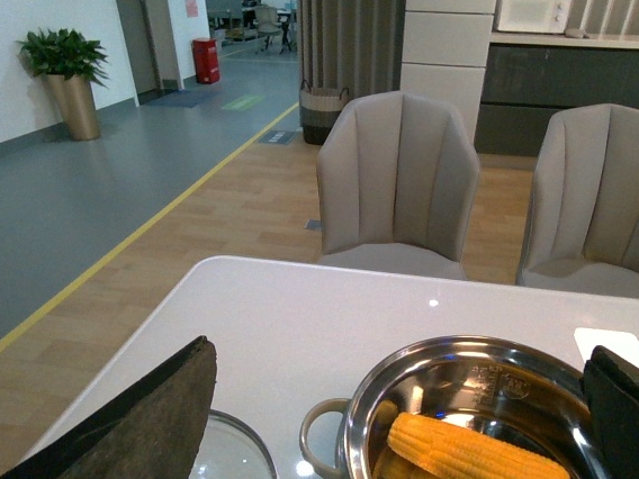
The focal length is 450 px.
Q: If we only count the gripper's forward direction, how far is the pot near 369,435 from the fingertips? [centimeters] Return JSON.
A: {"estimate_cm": 16.7}
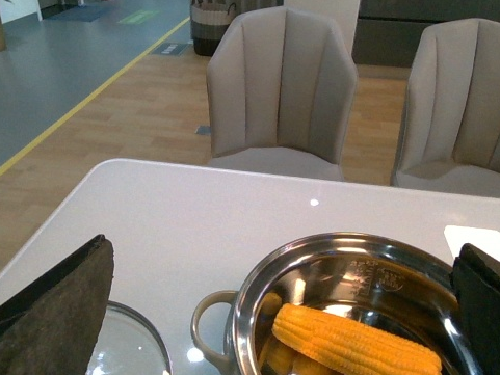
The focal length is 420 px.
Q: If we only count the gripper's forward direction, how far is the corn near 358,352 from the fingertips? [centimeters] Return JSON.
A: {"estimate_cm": 17.2}
